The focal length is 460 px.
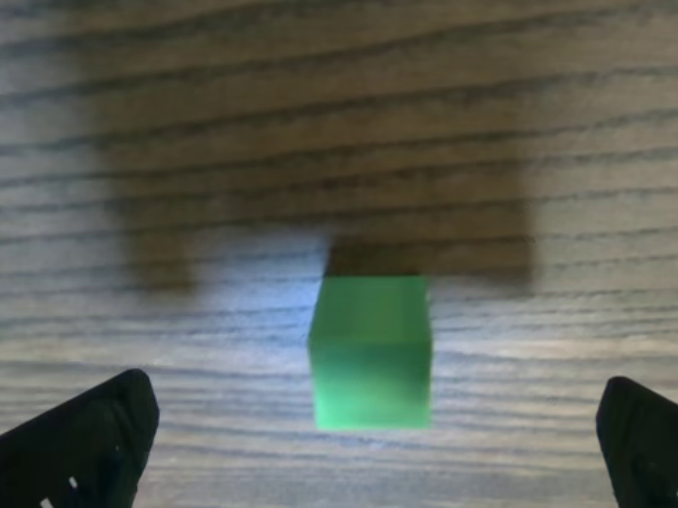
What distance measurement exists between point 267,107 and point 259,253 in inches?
1.48

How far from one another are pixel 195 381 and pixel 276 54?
3.84 inches

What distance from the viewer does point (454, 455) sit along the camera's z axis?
5.92 inches

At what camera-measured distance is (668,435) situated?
0.226 feet

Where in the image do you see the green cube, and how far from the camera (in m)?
[372,353], 0.097 m

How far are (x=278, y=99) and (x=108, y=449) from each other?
0.262ft

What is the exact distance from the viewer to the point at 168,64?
10.7 centimetres

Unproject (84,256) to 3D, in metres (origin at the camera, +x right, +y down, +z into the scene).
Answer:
(-0.069, 0.001, 0.130)

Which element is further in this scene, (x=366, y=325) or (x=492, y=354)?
(x=492, y=354)

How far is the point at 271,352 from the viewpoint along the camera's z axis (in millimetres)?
138

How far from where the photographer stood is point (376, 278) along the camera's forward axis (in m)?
0.120

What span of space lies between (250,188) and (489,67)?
0.208 ft

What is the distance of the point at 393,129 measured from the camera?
0.354ft

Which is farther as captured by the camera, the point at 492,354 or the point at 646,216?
the point at 492,354

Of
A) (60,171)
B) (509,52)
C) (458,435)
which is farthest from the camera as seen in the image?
(458,435)

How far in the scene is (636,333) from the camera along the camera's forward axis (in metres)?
0.128

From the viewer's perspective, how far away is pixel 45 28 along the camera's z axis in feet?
0.349

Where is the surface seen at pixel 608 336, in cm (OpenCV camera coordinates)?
(7.9, 2.4, 12.9)
